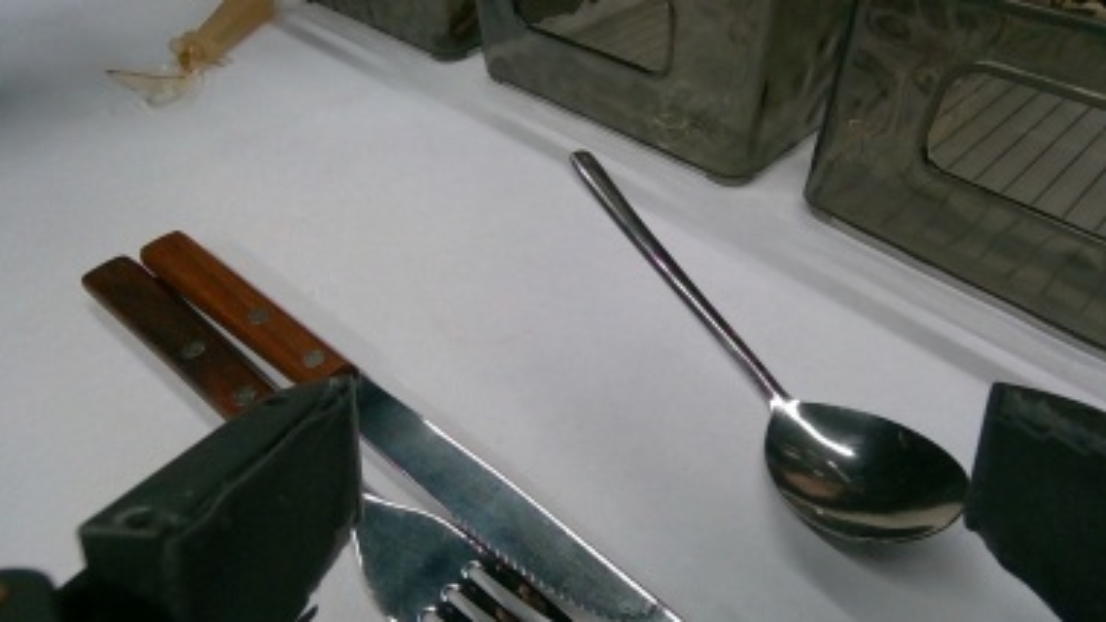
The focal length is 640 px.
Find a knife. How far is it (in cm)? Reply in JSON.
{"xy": [497, 512], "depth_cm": 14.8}
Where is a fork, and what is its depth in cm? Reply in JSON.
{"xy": [433, 573], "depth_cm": 13.8}
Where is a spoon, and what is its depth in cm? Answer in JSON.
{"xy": [871, 483], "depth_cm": 13.9}
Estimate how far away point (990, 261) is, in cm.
18.1
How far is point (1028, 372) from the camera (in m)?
0.171
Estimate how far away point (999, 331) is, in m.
0.181
